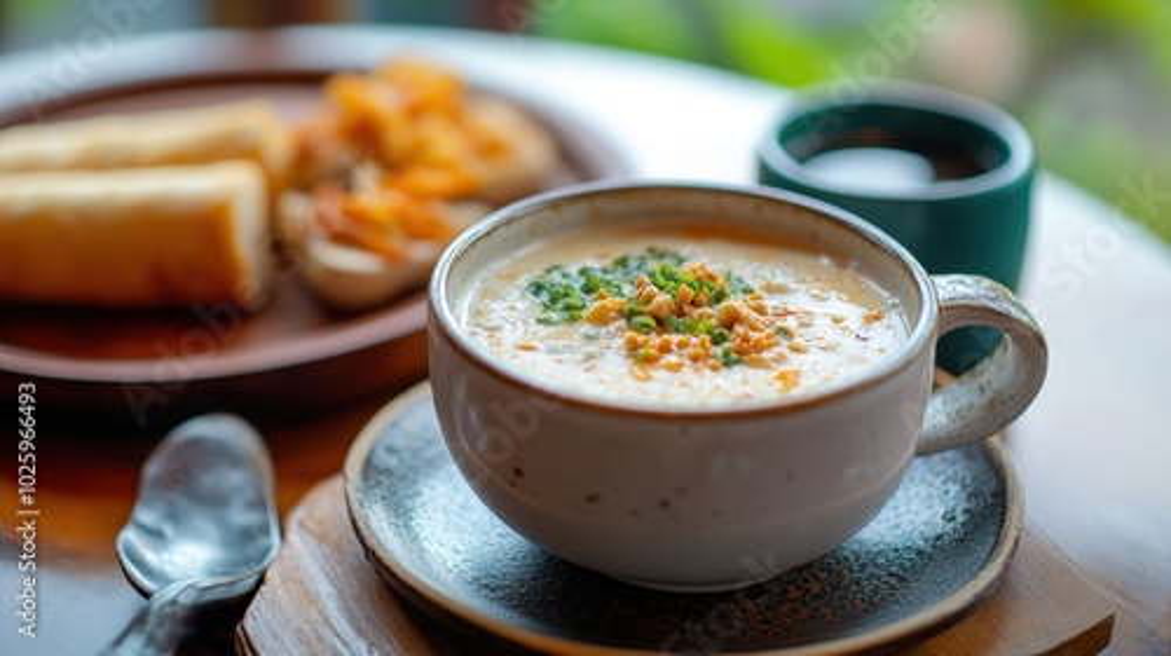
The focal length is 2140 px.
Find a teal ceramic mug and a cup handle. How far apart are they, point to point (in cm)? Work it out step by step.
Teal ceramic mug: at (916, 181), depth ≈ 65.0 cm
Cup handle: at (994, 373), depth ≈ 51.1 cm
Difference in the image plane ≈ 5.6 cm
Depth difference = 65.0 − 51.1 = 13.9 cm
Straight-line distance = √(difference in the image plane² + depth difference²) = √(5.6² + 13.9²) = 15.0 cm
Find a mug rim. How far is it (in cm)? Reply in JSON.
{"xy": [666, 411], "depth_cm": 45.6}
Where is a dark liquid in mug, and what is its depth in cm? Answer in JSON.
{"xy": [893, 162], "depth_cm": 66.4}
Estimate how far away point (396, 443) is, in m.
0.552
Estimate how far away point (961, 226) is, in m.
0.609
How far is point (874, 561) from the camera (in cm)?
50.5
